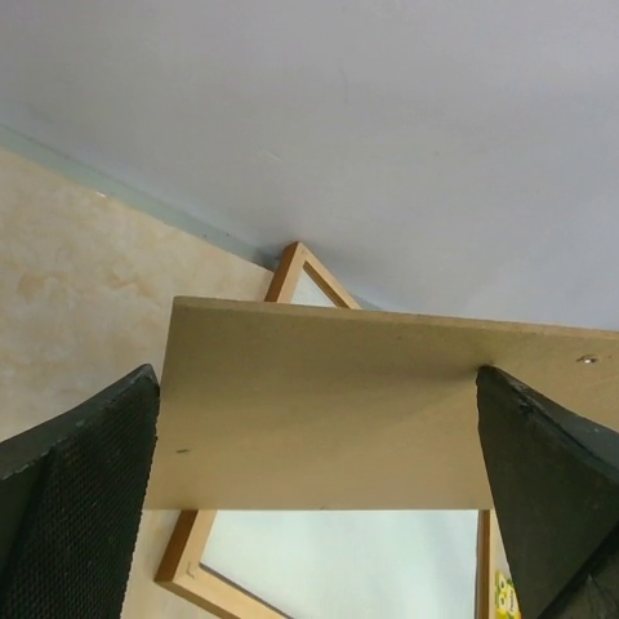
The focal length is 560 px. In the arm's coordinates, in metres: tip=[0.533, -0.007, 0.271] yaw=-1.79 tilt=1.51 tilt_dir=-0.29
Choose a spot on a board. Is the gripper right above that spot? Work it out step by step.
Board: at (321, 413)
Spot straight below the gripper: (322, 381)
Error right in the image ≈ 0.018 m
Error up in the image ≈ 0.001 m
Image right, in the arm's axes = (cos(yaw), sin(yaw)) = (cos(-1.79), sin(-1.79)) = (-0.217, -0.976)
Image up, in the arm's axes = (-sin(yaw), cos(yaw)) = (0.976, -0.217)
Move = error right × image right + error up × image up = 0.018 × (-0.217, -0.976) + 0.001 × (0.976, -0.217) = (-0.003, -0.018) m
Goal = tip + move = (0.533, -0.007) + (-0.003, -0.018) = (0.530, -0.025) m
Length of the move = √((-0.003)² + (-0.018)²) = 0.018 m
Lined up (within 0.02 m)? 0.018 < 0.02, so yes
